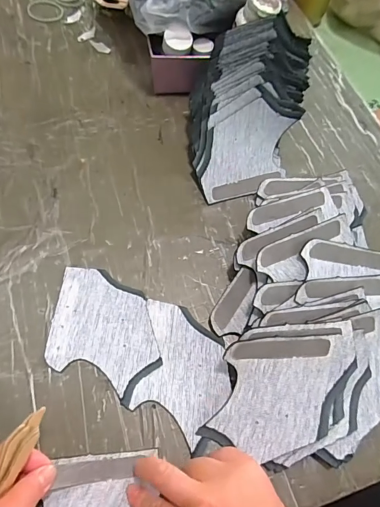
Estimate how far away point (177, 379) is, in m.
0.347
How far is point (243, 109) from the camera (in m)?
0.372
